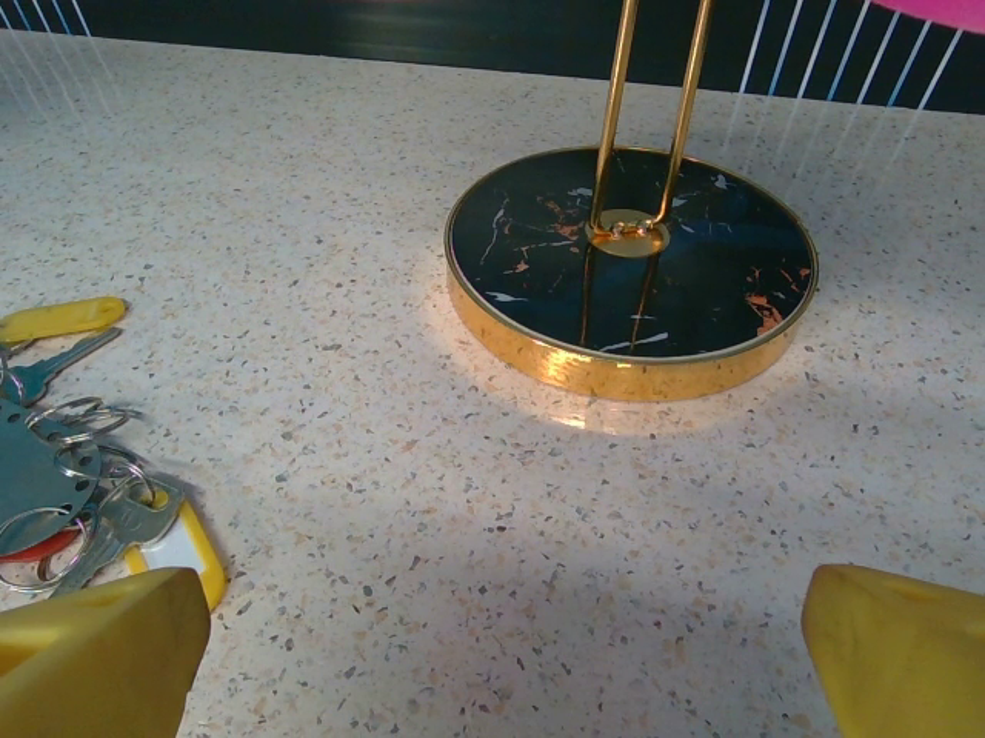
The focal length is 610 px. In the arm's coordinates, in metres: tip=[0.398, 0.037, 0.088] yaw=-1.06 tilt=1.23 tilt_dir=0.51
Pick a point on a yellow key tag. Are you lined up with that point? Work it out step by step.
Yellow key tag: at (182, 546)
Spot straight below the gripper: (498, 731)
Error right in the image ≈ -0.095 m
Error up in the image ≈ 0.047 m
Image right, in the arm's axes = (cos(yaw), sin(yaw)) = (cos(-1.06), sin(-1.06)) = (0.489, -0.872)
Image up, in the arm's axes = (-sin(yaw), cos(yaw)) = (0.872, 0.489)
Move = error right × image right + error up × image up = -0.095 × (0.489, -0.872) + 0.047 × (0.872, 0.489) = (-0.005, 0.106) m
Target = tip + move = (0.398, 0.037) + (-0.005, 0.106) = (0.393, 0.143) m
Distance to move = √((-0.005)² + 0.106²) = 0.106 m
Lined up (within 0.02 m)? 0.106 ≥ 0.02, so no
